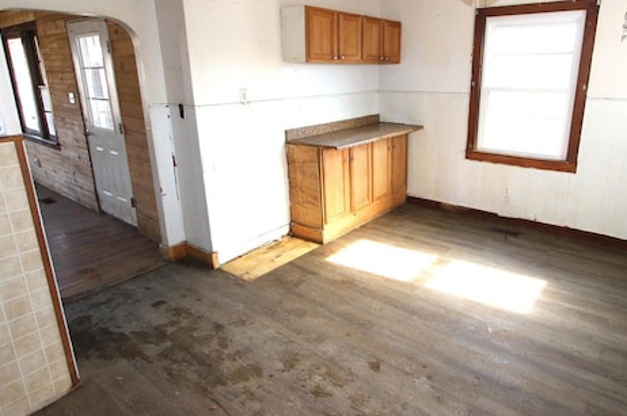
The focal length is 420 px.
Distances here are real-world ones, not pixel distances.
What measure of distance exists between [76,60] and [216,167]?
216 centimetres

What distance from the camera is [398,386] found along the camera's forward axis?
90.6 inches

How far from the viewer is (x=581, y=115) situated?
11.9 ft

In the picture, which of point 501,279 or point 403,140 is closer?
point 501,279

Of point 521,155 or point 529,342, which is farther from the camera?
point 521,155

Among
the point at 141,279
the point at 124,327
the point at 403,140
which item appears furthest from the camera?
the point at 403,140

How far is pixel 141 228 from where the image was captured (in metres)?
4.48

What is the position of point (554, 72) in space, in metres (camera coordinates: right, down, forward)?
(2.31, -1.30, 3.74)

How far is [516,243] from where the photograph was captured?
3917 mm

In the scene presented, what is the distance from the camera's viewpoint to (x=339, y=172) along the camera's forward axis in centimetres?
409

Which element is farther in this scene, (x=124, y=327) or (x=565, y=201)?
(x=565, y=201)

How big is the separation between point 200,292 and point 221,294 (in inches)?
7.5

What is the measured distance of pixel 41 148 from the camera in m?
5.92

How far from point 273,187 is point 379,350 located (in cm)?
203

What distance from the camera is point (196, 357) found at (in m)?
2.66

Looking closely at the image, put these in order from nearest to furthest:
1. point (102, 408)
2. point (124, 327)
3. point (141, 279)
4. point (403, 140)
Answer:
point (102, 408), point (124, 327), point (141, 279), point (403, 140)

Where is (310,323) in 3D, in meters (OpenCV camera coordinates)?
(-0.01, 0.78, 2.91)

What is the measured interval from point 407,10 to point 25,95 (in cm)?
528

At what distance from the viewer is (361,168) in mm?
4329

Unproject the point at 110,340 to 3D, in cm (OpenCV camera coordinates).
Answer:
(-128, 84, 287)

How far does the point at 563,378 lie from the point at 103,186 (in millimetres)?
4729

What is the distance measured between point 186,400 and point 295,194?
89.2 inches

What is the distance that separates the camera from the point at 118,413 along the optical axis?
7.51 ft
